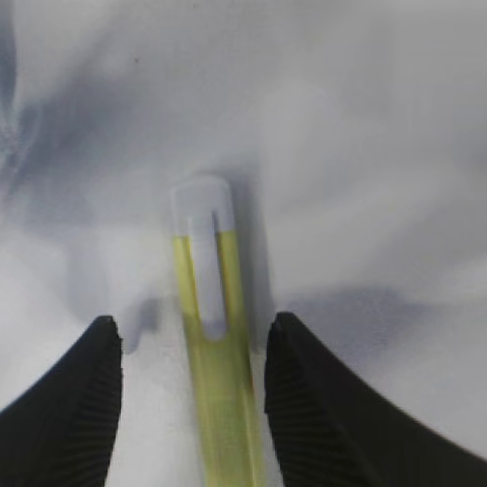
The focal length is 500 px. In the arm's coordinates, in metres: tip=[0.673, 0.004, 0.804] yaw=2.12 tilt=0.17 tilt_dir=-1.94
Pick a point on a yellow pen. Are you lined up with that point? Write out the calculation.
Yellow pen: pixel (213, 346)
Where the gripper would land: (189, 328)
Error right in the image ≈ 0.006 m
Error up in the image ≈ -0.002 m
Image right, in the arm's axes = (cos(yaw), sin(yaw)) = (cos(2.12), sin(2.12)) = (-0.522, 0.853)
Image up, in the arm's axes = (-sin(yaw), cos(yaw)) = (-0.853, -0.522)
Move = error right × image right + error up × image up = 0.006 × (-0.522, 0.853) + (-0.002) × (-0.853, -0.522) = (-0.001, 0.006) m
New position = tip + move = (0.673, 0.004) + (-0.001, 0.006) = (0.672, 0.010) m
Length of the move = √((-0.001)² + 0.006²) = 0.006 m
Lined up (within 0.02 m)? 0.006 < 0.02, so yes
